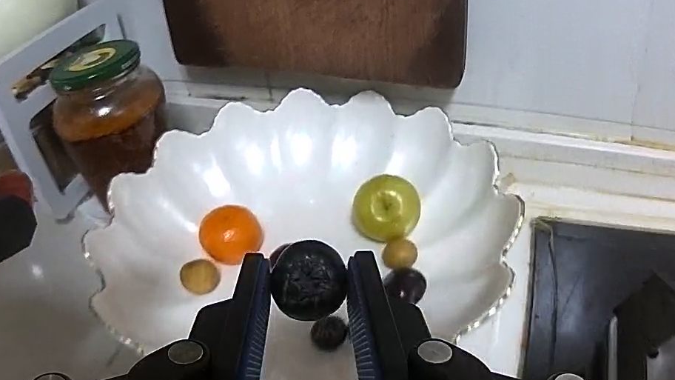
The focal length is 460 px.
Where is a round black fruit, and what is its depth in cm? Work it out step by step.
Location: (308, 280)
Endpoints: (308, 240), (308, 321)
Size in the image = 321 - 240 = 81 px
True size ≈ 2.2 cm
Depth = focal length · true size / size in the image = 460 · 2.2 / 81 = 12.5 cm
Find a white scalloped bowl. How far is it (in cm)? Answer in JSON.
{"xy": [301, 136], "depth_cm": 39.6}
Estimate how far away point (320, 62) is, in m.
0.364
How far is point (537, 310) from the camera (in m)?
0.258
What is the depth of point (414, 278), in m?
0.265
